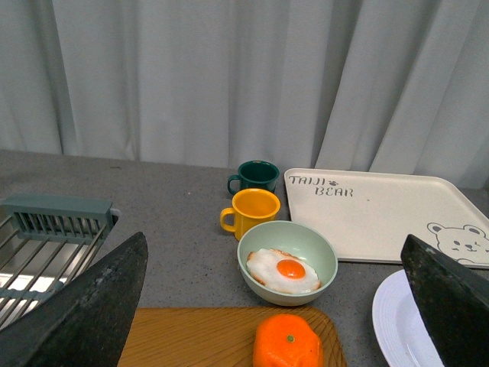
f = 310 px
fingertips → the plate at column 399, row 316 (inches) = 14.2
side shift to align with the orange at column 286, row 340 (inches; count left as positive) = -1.2
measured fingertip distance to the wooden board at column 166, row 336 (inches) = 12.1
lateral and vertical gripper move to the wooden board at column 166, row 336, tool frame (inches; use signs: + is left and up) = 3.9, -10.1
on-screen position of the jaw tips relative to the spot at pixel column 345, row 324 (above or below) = above
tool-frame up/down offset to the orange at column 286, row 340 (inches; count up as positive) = -8.2
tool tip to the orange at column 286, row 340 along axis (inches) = 4.0
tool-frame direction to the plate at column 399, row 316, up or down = down
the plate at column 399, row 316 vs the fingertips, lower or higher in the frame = lower
